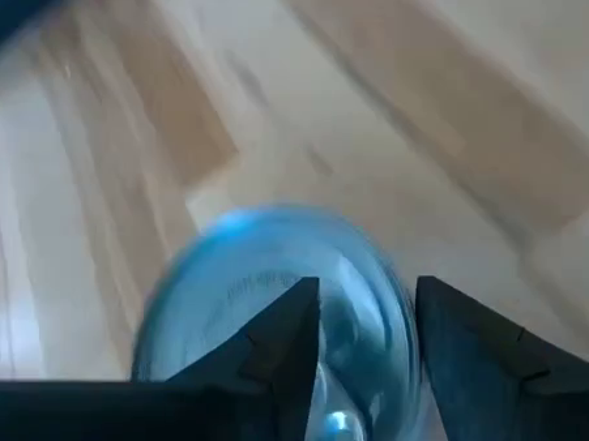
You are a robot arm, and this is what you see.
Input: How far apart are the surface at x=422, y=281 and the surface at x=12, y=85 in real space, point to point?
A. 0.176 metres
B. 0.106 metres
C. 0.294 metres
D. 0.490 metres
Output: C.
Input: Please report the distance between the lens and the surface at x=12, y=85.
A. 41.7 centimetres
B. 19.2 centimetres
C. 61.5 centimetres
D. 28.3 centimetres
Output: D.
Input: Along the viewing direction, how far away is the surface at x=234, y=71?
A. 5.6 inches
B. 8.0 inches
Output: B.
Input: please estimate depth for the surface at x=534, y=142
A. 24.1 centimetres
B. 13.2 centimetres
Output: B.
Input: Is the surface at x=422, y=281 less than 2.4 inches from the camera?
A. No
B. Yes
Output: A.
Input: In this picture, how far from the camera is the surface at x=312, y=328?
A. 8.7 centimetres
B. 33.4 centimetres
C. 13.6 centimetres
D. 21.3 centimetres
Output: A.
